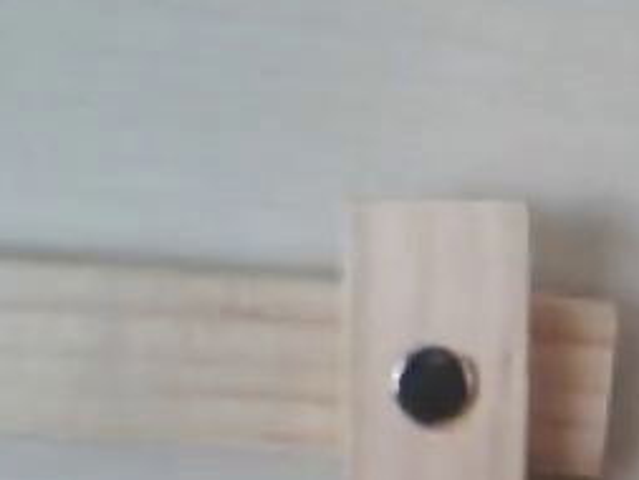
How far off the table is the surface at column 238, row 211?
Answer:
about 0.000 m
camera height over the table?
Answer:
about 0.133 m
